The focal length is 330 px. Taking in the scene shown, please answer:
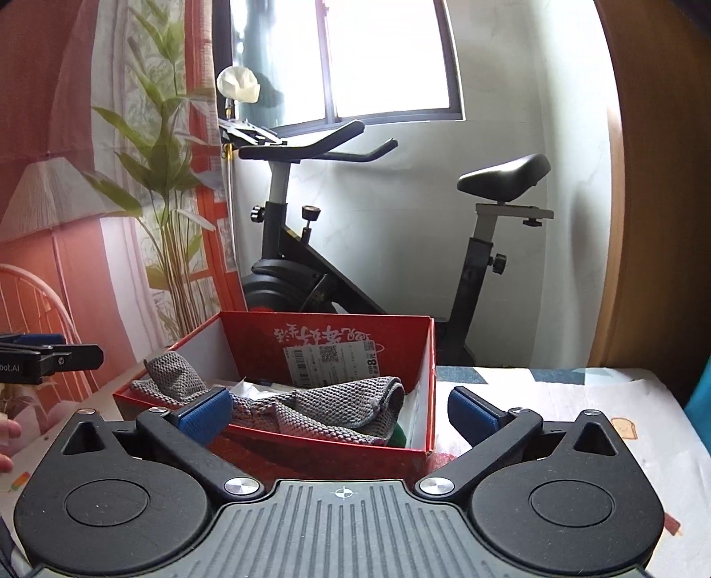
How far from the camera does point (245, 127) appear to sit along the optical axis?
91.5 centimetres

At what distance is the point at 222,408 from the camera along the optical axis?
117mm

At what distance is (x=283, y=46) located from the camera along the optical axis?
1171 mm

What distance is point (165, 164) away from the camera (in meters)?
0.637

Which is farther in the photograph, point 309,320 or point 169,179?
point 169,179

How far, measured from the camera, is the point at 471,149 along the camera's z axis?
960 millimetres

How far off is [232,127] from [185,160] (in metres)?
0.251

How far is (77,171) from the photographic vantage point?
1.410 ft

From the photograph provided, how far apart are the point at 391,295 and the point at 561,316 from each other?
63.0 cm

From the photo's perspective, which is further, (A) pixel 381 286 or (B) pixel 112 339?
(A) pixel 381 286

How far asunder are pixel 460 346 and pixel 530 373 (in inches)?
16.42

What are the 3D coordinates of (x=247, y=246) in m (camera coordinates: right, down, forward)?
(-0.385, -0.262, 1.333)

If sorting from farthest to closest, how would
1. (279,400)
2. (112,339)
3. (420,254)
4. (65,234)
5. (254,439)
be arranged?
(420,254), (112,339), (65,234), (279,400), (254,439)

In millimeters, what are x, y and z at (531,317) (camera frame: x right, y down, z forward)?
(703, 27, 1075)

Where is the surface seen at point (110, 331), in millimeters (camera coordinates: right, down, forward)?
(-466, 43, 556)

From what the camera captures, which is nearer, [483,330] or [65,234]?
[65,234]

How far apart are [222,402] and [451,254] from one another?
1.104 meters

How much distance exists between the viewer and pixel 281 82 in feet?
4.102

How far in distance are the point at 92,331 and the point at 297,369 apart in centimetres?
42.2

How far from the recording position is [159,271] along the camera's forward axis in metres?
0.673

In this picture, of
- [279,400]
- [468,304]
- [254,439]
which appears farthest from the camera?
[468,304]

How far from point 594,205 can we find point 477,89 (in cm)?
64.5

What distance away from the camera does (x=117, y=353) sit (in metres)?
0.574
